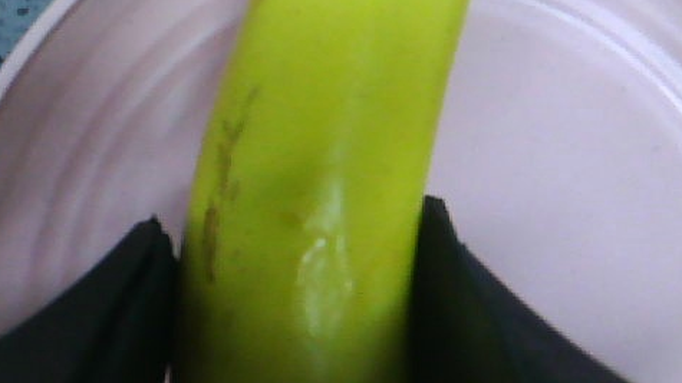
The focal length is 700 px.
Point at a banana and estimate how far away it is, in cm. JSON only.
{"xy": [292, 376], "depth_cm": 10.2}
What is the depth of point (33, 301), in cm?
13.7
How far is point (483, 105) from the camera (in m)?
0.160
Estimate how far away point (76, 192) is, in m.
0.143
